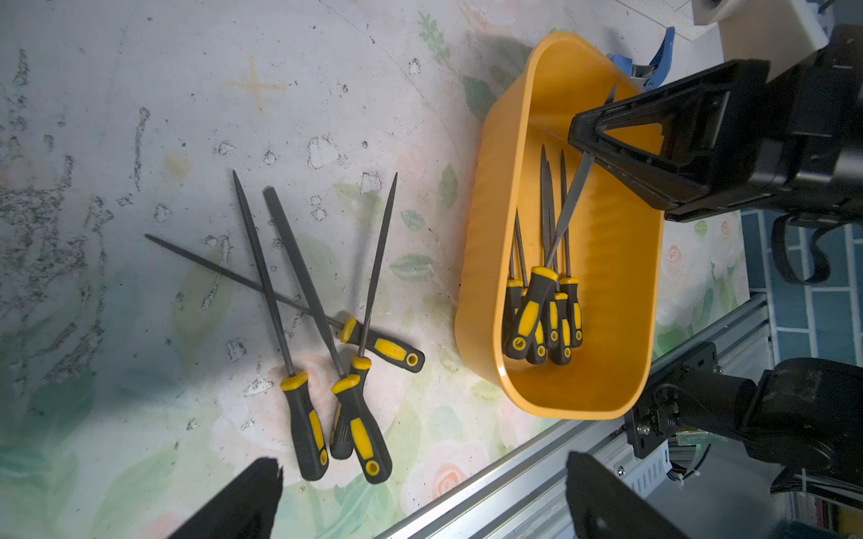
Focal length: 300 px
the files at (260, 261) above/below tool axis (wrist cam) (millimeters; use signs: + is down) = -20
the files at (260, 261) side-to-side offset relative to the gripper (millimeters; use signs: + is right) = -95
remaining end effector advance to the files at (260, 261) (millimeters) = 99
